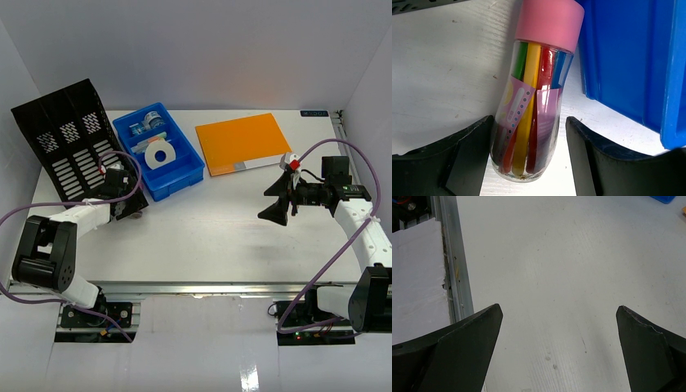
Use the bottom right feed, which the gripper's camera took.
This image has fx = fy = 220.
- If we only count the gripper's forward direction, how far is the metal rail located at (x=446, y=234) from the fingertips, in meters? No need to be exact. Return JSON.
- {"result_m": 0.27}
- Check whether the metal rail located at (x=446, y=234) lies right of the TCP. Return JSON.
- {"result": false}
